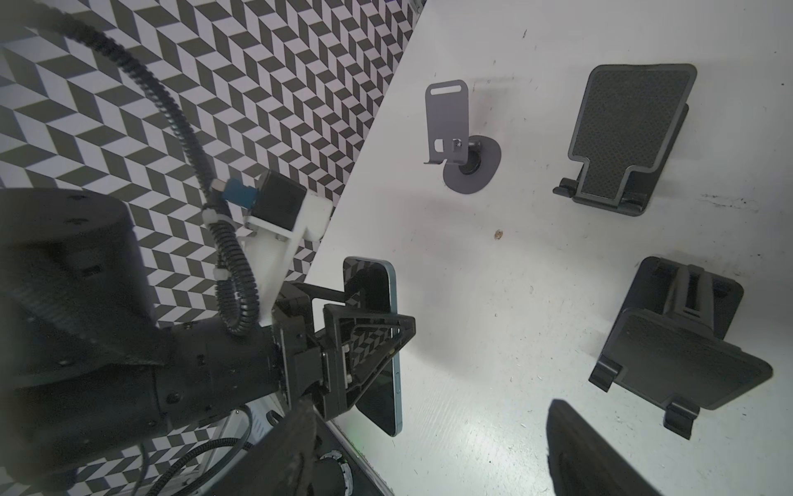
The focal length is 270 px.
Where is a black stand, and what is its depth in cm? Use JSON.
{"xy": [667, 357], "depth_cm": 17.8}
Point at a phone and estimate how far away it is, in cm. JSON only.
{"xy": [370, 276], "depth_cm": 23.6}
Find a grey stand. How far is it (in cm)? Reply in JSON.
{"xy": [483, 160], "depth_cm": 37.6}
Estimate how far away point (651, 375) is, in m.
0.202
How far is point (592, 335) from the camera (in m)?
0.269
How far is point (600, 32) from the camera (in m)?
0.332
